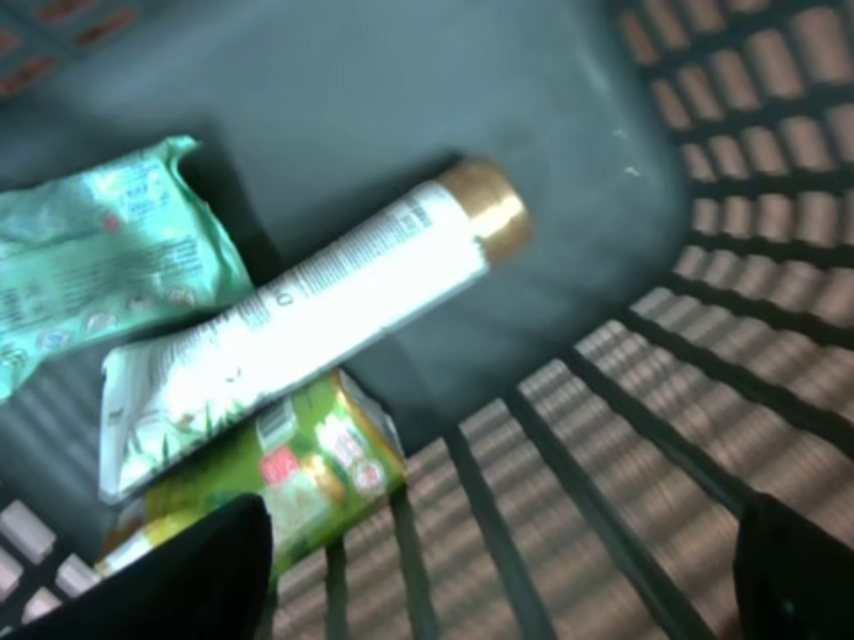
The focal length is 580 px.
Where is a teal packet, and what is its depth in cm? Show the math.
Position in the image: (89, 256)
Edges: (52, 181), (111, 335)
Apparent size = sqrt((111 - 52)^2 + (335 - 181)^2) = 165 px
Physical size: about 6.8 cm
Distance from the camera = focal length * physical size / apparent size = 580 * 6.8 / 165 = 23.9 cm
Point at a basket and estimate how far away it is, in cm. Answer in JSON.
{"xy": [765, 326], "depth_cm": 23.7}
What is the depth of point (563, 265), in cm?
31.4
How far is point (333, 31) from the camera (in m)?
0.268
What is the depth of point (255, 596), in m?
0.091
